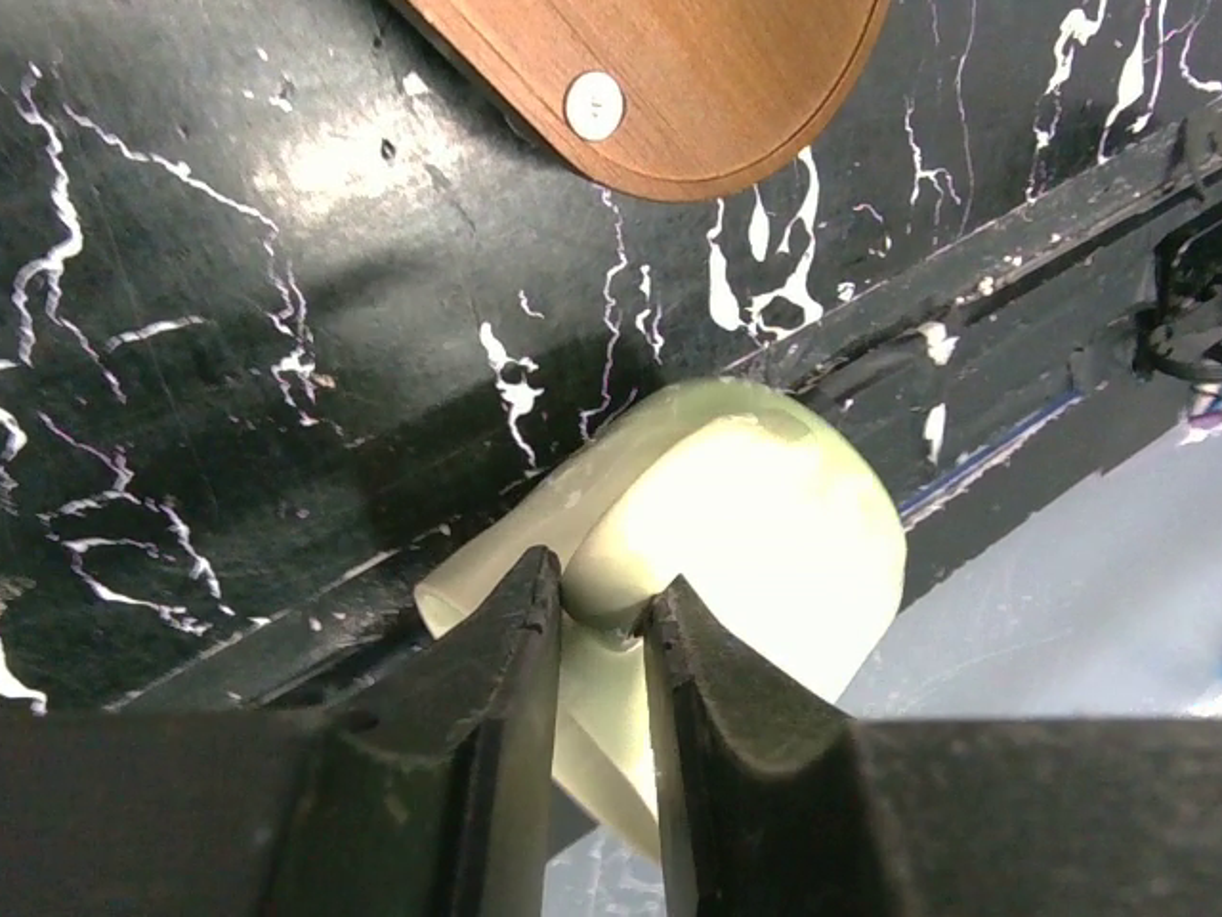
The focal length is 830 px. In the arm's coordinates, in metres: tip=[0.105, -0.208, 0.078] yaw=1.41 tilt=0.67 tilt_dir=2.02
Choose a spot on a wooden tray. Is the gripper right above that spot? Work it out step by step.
Wooden tray: pixel (732, 71)
Where the gripper would land: (600, 564)
Offset right in the image ≈ 0.053 m
Offset up in the image ≈ 0.078 m
Image right, in the arm's axes = (cos(yaw), sin(yaw)) = (cos(1.41), sin(1.41)) = (0.160, 0.987)
Image up, in the arm's axes = (-sin(yaw), cos(yaw)) = (-0.987, 0.160)
Move = offset right · image right + offset up · image up = 0.053 · (0.160, 0.987) + 0.078 · (-0.987, 0.160) = (-0.069, 0.065) m
Goal = tip + move = (0.105, -0.208) + (-0.069, 0.065) = (0.036, -0.143) m
Length of the move = √((-0.069)² + 0.065²) = 0.095 m
Lined up (within 0.02 m)? 0.095 ≥ 0.02, so no
